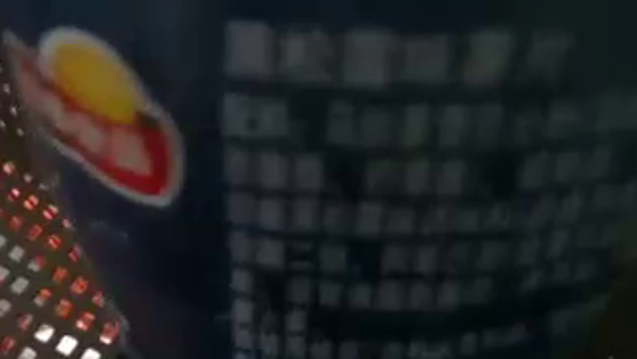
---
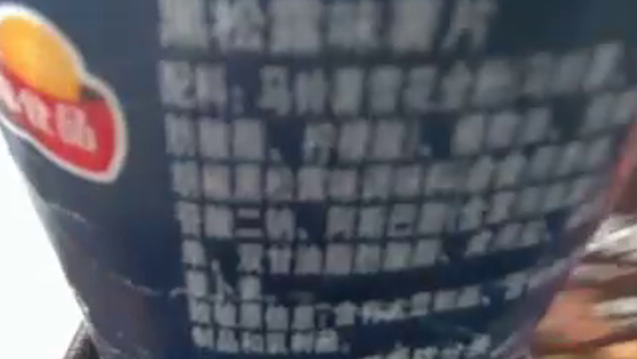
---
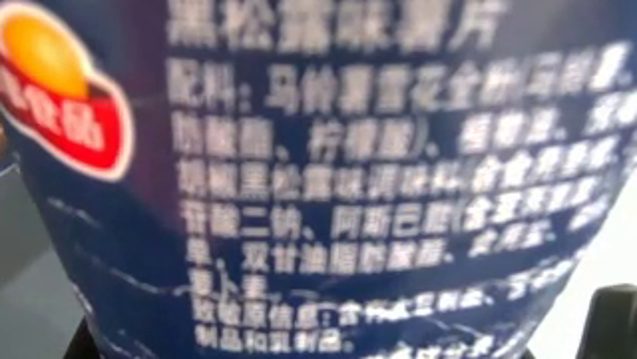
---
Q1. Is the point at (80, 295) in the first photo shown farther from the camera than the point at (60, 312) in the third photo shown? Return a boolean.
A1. False

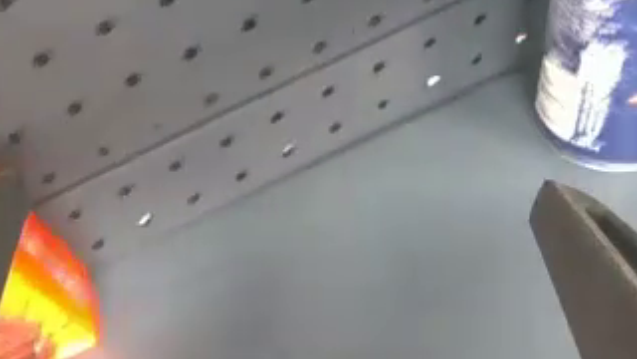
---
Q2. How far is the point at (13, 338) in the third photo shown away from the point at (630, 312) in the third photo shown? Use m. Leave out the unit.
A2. 0.524

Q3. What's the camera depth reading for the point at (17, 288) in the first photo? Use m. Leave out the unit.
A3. 0.244

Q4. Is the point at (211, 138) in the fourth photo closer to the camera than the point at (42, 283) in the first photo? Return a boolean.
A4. False

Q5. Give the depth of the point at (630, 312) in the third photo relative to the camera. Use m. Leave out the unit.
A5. 0.604

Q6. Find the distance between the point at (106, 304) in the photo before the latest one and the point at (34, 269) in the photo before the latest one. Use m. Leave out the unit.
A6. 0.289

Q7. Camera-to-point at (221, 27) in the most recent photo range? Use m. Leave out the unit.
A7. 0.251

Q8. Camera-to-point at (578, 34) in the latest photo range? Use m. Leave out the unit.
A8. 0.258

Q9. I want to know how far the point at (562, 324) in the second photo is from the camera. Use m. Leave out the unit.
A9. 0.251

